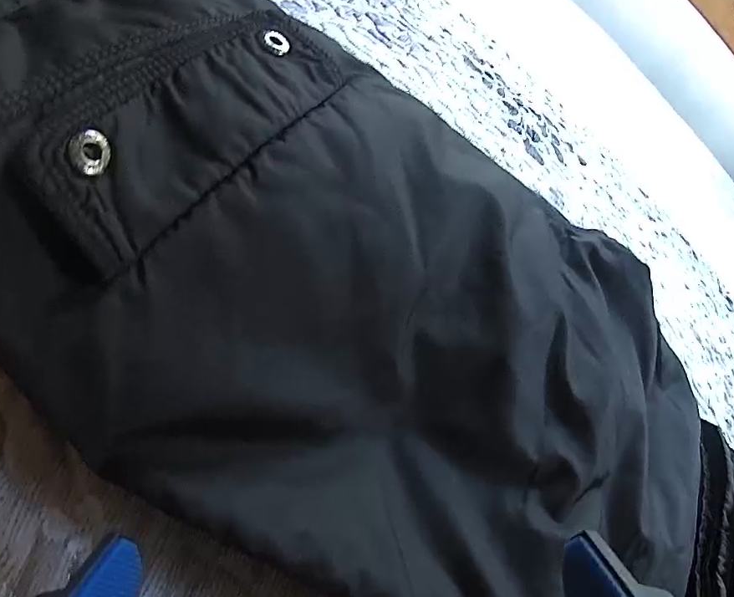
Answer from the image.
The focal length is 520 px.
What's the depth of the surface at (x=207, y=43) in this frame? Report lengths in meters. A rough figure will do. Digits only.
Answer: 0.16
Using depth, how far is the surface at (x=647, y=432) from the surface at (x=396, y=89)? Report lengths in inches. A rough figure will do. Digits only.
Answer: 9
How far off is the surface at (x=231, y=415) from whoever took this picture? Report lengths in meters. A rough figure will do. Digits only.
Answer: 0.14
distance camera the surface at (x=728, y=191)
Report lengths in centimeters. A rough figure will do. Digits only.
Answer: 127
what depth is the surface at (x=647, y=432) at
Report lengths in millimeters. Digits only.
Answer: 247
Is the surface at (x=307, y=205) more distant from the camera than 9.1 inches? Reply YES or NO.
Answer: NO.
